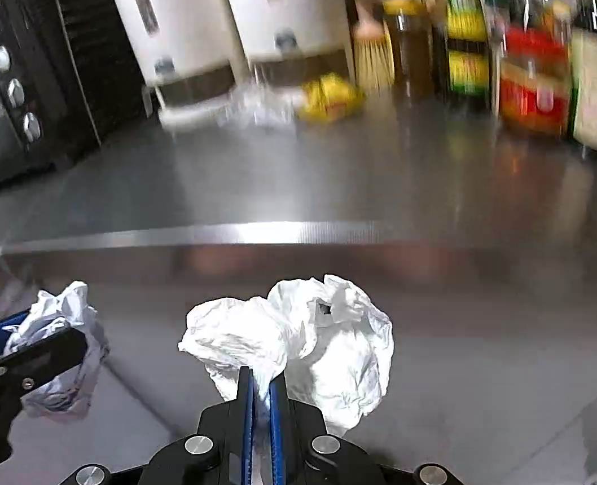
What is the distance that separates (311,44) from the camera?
0.397 meters

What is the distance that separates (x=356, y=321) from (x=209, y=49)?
458 mm

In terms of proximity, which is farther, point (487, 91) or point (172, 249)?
point (487, 91)

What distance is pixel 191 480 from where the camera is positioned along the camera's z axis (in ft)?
0.192

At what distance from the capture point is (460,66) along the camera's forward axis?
1.119ft

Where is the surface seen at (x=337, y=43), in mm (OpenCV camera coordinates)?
(59, -271, 414)

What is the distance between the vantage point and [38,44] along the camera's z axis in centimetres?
34.0

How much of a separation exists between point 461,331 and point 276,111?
28.9 cm

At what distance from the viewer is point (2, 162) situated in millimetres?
453

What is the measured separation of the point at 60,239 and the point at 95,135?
11.99 inches

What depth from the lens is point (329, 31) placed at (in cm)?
39.5

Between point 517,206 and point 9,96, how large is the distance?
0.634 metres

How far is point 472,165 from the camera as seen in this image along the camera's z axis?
26.2cm

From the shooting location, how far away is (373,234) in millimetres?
206

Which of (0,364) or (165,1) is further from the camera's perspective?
(165,1)

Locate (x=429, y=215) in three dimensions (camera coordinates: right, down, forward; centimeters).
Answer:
(8.5, -1.9, 21.3)

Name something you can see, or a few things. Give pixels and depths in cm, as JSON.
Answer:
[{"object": "crumpled white tissue", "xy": [314, 340], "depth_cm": 12.1}]

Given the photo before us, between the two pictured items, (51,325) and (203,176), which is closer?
(51,325)
